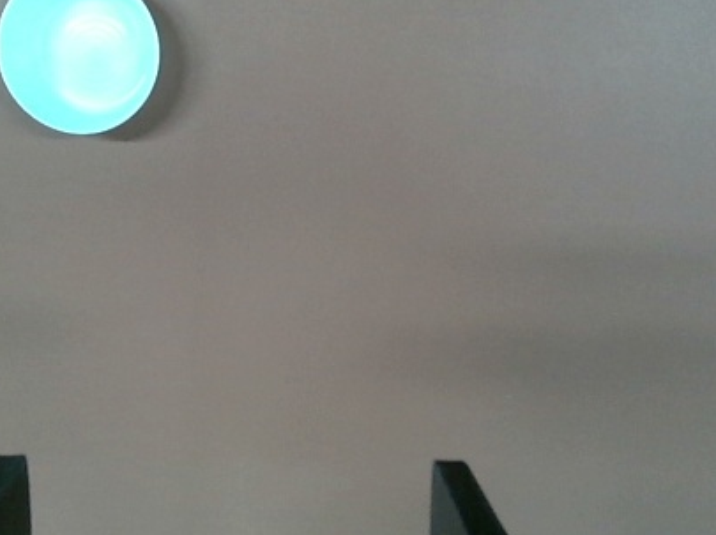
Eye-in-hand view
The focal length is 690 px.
Fingers up or down in cam image for the blue bowl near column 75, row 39	Up.
side shift to align with the blue bowl	0.145 meters left.
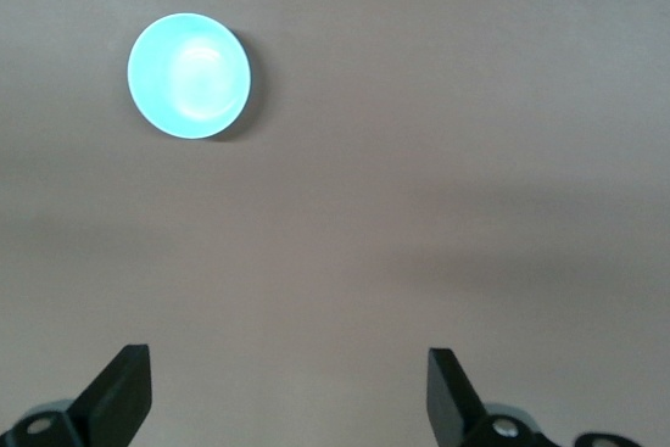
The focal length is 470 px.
Fingers up or down in cam image for the blue bowl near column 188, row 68	Up.
side shift to align with the blue bowl	0.128 meters left.
